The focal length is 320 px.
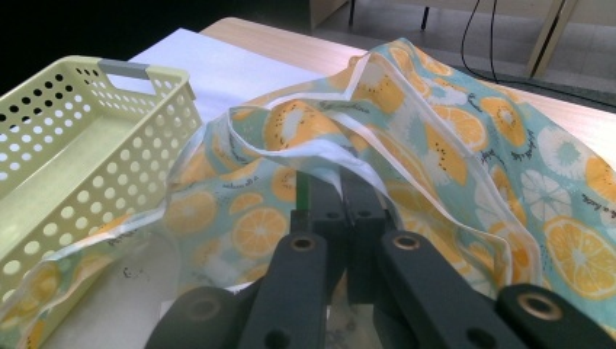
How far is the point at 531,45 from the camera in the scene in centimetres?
143.7

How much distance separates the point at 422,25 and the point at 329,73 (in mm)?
1559

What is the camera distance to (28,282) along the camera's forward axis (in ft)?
0.699

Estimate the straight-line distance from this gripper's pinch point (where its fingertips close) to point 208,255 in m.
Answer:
0.173

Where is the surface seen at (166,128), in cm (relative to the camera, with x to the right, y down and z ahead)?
(-13.1, -4.2, 29.3)

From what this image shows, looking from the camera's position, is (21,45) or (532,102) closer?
(532,102)

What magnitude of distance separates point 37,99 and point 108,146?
8.9 centimetres

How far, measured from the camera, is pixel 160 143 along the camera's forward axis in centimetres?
29.0

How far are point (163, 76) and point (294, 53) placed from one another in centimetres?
23.3

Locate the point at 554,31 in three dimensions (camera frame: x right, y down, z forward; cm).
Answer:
(92.3, -53.4, 117.3)

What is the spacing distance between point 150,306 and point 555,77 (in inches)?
64.18

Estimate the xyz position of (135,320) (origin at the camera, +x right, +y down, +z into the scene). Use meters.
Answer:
(-0.133, 0.113, 0.243)

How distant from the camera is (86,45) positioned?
0.795 meters

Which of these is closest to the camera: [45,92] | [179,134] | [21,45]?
[179,134]

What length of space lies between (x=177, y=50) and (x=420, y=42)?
1.434 metres

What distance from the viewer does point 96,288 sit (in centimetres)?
26.4

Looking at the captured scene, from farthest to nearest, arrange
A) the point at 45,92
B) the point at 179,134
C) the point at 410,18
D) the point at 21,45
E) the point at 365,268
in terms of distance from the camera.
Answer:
the point at 410,18, the point at 21,45, the point at 45,92, the point at 179,134, the point at 365,268

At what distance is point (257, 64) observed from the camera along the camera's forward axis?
1.485ft

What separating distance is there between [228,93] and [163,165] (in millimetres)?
158

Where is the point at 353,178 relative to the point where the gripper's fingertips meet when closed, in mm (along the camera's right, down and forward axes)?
(6, -5, -7)

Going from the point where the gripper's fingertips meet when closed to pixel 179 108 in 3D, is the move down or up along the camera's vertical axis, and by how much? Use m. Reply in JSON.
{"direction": "up", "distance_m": 0.069}

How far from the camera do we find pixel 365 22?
6.042 feet

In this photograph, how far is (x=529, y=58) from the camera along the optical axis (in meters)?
1.390

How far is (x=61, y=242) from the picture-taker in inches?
9.46

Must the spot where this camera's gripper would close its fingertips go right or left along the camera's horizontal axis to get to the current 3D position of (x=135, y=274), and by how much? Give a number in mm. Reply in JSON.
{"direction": "left", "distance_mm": 155}

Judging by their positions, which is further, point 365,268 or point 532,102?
point 532,102

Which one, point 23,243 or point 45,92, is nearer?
point 23,243
